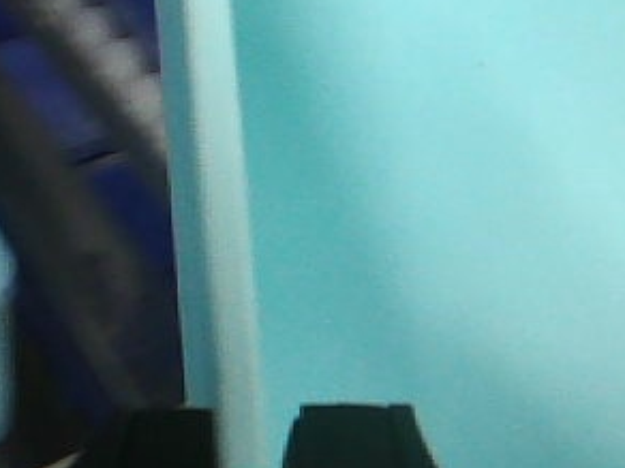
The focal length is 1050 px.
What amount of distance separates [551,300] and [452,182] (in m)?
0.03

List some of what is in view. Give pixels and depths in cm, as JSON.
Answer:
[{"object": "bin", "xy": [587, 244], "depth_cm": 20.1}]

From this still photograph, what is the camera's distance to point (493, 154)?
0.20 metres

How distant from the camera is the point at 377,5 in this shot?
21.1cm

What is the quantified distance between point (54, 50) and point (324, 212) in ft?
1.36

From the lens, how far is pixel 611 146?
0.685ft

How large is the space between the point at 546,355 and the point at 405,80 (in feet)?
0.19

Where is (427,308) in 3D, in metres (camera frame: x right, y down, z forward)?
(0.020, 0.013, 0.190)

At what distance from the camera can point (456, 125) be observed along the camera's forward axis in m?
0.20

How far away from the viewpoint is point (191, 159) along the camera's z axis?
0.11 m

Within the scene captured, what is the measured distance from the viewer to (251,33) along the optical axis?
204 millimetres

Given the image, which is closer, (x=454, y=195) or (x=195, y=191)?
(x=195, y=191)

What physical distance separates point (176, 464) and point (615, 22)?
6.05 inches

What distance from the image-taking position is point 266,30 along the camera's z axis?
20.3cm

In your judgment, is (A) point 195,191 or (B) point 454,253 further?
(B) point 454,253

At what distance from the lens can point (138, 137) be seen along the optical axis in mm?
525

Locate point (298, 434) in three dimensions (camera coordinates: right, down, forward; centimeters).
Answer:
(-0.1, 1.9, 10.3)
